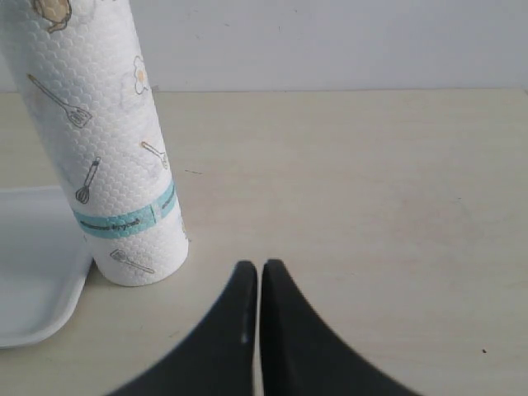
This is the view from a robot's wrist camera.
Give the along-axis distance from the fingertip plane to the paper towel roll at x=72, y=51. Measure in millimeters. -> 140 mm
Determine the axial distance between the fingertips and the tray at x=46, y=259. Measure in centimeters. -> 22.5 cm
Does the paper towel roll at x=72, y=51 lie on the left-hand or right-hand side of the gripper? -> left
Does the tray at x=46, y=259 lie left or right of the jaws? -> left
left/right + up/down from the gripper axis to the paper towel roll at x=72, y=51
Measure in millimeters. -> left by 105 mm, up by 59 mm
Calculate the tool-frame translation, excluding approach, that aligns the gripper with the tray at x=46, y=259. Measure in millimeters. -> left by 193 mm, down by 125 mm
